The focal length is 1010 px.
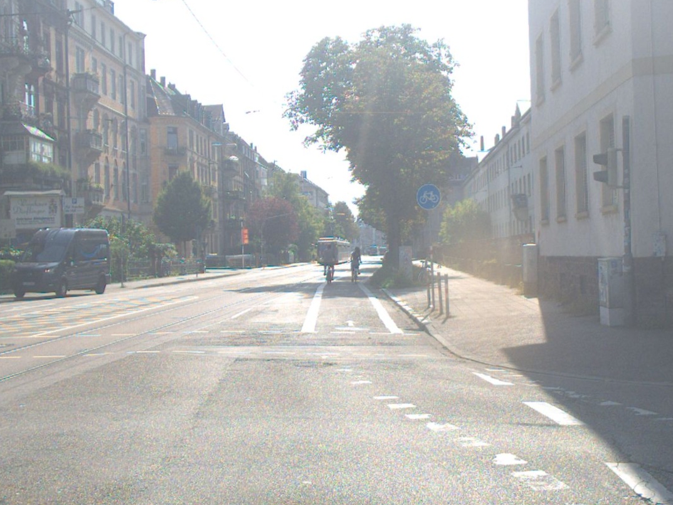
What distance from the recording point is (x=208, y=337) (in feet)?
58.9

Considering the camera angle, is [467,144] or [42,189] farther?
[467,144]

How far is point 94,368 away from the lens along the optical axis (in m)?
13.3

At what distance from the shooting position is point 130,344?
16981 mm

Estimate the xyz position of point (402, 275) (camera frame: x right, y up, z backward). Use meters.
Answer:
(2.54, -0.85, -38.95)

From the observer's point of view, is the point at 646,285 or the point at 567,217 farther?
the point at 567,217

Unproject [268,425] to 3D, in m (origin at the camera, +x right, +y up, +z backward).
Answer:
(-0.59, -1.42, -8.77)

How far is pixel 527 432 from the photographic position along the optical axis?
802cm

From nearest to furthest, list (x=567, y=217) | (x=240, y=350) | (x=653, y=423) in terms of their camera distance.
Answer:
(x=653, y=423)
(x=240, y=350)
(x=567, y=217)

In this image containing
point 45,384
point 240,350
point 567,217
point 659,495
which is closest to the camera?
point 659,495

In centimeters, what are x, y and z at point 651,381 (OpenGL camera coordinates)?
(360, -140, -1144)

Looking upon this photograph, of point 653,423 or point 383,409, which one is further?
point 383,409

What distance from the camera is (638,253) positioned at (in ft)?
53.4

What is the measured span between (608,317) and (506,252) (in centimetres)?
2002

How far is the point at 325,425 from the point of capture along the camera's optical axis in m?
8.66

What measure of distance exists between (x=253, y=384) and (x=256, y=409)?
6.46ft

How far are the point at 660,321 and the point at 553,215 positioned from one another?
9386 mm

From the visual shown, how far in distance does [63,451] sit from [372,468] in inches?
94.6

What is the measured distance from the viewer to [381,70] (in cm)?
4553

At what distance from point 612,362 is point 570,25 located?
10.5 metres

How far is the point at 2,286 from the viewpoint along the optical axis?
4287 cm

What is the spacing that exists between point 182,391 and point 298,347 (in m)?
5.10

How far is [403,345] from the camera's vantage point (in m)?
16.6
